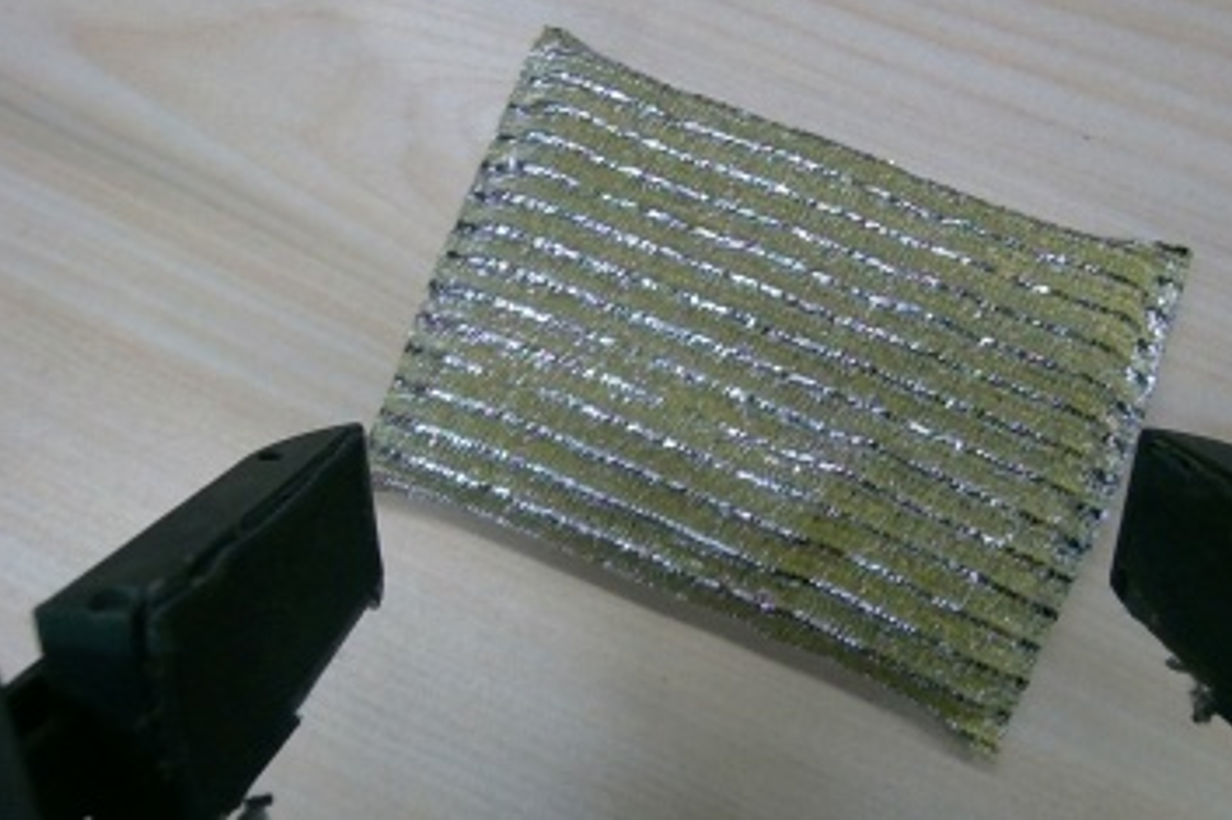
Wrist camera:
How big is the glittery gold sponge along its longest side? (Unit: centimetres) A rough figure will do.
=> approximately 12 cm
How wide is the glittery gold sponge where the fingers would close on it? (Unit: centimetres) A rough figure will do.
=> approximately 8 cm
